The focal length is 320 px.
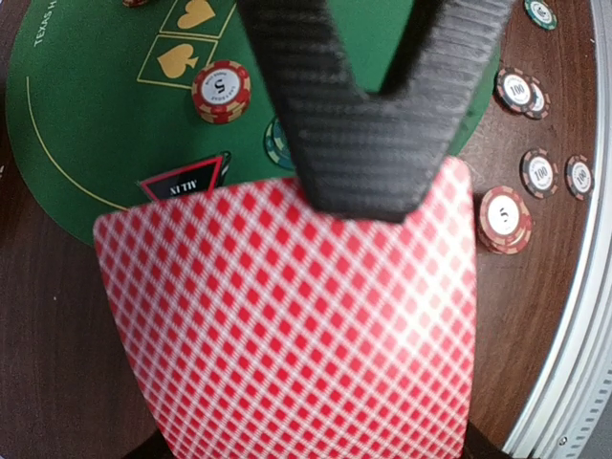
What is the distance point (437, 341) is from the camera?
60mm

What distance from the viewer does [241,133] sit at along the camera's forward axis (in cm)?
20.3

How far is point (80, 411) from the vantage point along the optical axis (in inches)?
8.19

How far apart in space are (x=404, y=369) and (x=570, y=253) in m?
0.249

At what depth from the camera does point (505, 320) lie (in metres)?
0.212

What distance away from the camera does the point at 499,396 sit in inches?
8.43

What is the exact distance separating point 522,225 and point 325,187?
210 millimetres

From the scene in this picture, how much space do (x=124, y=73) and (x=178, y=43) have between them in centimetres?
4.9

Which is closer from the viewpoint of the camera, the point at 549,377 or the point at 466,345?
the point at 466,345

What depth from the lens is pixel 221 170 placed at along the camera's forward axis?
196 mm

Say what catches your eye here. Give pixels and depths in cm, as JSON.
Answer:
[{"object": "red chip", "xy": [221, 91], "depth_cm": 18.9}, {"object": "red-rimmed black triangle", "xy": [182, 180], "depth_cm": 19.3}]

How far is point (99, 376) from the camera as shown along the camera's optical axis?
0.208 metres

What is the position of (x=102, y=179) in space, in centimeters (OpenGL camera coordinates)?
(-15.7, 4.5, -20.2)

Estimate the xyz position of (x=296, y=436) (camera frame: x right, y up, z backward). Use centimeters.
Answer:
(-0.4, -4.3, -6.1)

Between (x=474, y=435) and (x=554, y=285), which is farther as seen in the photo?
(x=554, y=285)

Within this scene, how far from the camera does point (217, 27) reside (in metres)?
0.201

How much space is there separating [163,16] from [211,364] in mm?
270
